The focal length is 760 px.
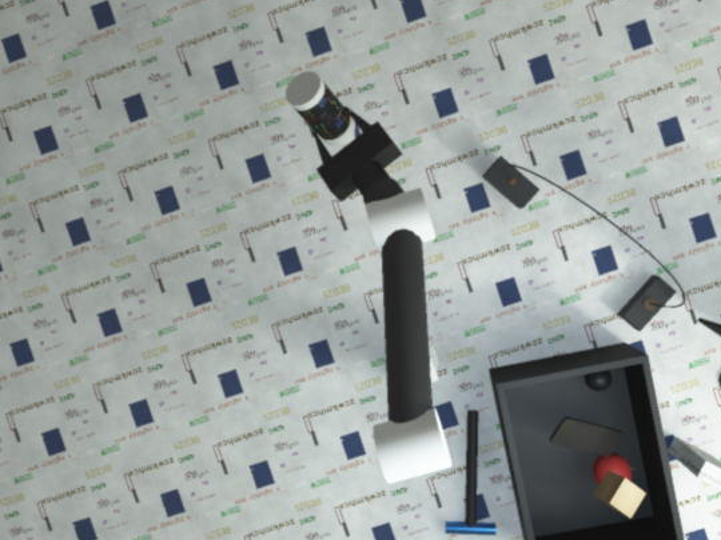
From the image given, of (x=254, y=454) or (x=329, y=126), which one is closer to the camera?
(x=329, y=126)

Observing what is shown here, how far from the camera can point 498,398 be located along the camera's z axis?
151.3 cm

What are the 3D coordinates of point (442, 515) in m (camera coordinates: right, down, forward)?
(0.183, 0.547, 1.699)

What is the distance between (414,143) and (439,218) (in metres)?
0.17

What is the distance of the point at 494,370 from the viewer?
164.6 cm

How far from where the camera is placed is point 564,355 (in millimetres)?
1645

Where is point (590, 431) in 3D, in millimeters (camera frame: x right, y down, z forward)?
(474, 332, 1563)

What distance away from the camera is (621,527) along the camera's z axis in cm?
163.8

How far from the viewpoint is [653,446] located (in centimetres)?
152.9

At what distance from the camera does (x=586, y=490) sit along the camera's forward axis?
5.473 ft

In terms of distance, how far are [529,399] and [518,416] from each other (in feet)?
0.15

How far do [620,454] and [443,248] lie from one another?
59.1 cm

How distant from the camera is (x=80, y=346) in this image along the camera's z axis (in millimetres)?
1744

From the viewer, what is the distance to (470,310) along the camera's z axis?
1670mm

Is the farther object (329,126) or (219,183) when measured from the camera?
(219,183)

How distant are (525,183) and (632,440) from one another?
0.61 metres
